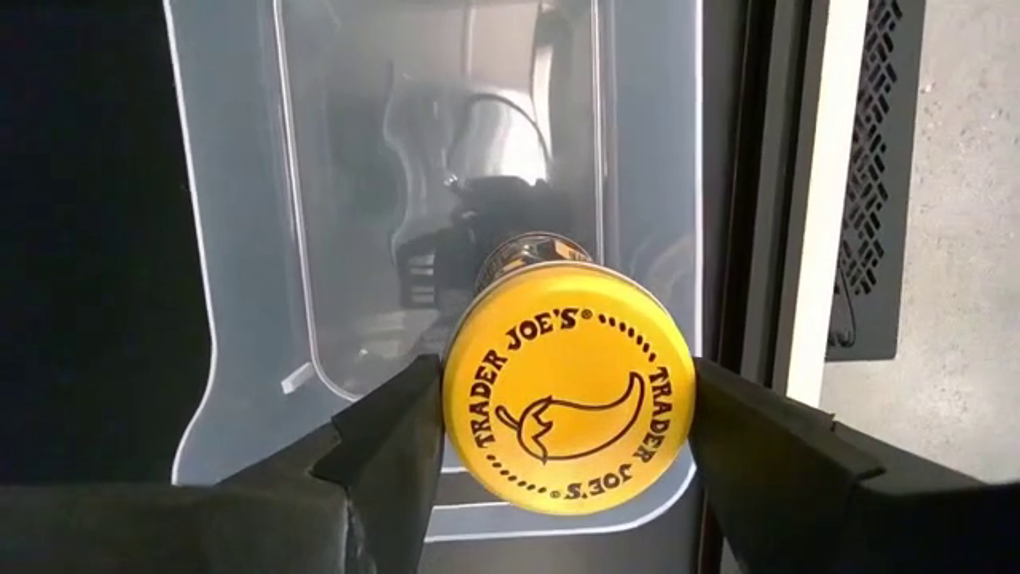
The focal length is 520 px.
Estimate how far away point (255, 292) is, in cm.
21.1
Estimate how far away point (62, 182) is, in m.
0.202
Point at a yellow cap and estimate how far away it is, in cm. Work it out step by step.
Location: (568, 377)
Opposite edges: (443, 388), (694, 388)
Apparent size = 694 - 443 = 251 px
True size ≈ 4.7 cm
Distance = focal length * true size / apparent size = 520 * 4.7 / 251 = 9.7 cm
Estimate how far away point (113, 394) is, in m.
0.214
